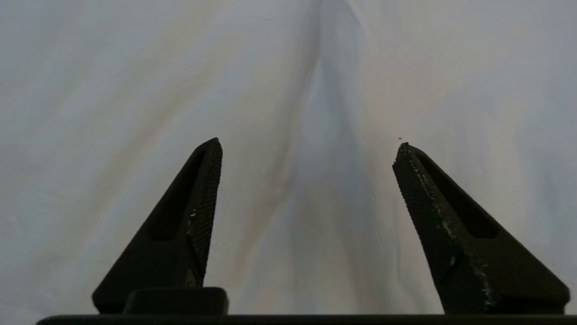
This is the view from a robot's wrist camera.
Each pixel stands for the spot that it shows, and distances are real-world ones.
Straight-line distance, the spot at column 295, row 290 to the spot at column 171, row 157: 0.11 metres.
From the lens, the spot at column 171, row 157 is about 0.18 metres away.
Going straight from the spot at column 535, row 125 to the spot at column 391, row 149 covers 0.08 metres.
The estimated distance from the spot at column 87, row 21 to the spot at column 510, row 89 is 0.26 metres.
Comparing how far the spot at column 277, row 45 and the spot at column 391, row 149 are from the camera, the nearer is the spot at column 391, row 149.
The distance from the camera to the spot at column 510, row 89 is 0.16 metres.
